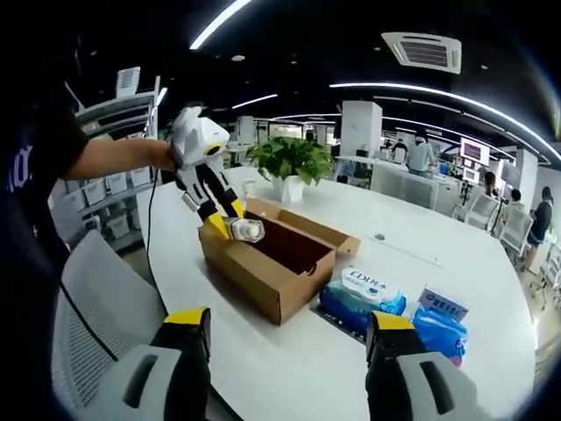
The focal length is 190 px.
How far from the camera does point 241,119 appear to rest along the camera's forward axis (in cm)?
554.0

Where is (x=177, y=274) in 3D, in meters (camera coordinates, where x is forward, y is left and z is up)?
(0.385, 0.274, -0.119)

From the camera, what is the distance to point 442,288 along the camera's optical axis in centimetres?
33.0

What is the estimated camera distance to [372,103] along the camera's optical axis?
418.9cm

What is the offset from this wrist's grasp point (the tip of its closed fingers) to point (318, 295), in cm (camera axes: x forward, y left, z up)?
(22.4, -4.8, -8.3)

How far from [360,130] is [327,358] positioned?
19.317ft

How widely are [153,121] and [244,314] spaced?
7.313 feet

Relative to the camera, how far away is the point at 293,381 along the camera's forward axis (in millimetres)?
194

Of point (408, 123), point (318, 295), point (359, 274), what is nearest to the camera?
point (359, 274)

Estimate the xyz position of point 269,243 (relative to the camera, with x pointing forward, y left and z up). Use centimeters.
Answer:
(47.2, 5.0, -4.4)

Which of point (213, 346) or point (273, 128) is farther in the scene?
point (273, 128)

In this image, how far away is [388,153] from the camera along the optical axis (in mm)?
4530

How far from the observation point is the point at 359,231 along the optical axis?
23.69 inches

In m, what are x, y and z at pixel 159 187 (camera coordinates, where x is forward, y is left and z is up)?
(1.249, 1.089, 0.328)

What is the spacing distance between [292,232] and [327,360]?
271 millimetres

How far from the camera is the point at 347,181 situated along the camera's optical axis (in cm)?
408.7

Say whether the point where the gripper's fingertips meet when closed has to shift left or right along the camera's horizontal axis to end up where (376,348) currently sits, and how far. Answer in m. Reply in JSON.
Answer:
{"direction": "right", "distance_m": 0.031}

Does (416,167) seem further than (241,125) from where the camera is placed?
No

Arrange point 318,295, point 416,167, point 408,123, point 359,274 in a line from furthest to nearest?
point 408,123, point 416,167, point 318,295, point 359,274

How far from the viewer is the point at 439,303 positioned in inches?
9.62

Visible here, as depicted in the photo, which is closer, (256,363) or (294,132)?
(256,363)

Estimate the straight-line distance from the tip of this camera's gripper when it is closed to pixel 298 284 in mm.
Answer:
153

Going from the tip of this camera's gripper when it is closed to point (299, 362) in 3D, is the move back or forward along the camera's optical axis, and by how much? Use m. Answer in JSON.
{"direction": "forward", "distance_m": 0.095}

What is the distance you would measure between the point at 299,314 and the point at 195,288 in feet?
0.743

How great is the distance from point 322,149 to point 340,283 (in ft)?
2.105

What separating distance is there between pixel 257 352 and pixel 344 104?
6330mm

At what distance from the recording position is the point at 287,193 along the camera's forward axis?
82.4cm
